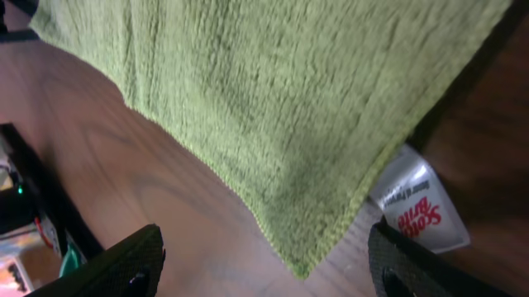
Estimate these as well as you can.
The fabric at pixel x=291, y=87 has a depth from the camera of 10 centimeters.
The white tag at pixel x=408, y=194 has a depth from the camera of 8 centimeters.
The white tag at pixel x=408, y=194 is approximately 2 centimeters in width.
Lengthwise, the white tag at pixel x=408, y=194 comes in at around 3 centimeters.
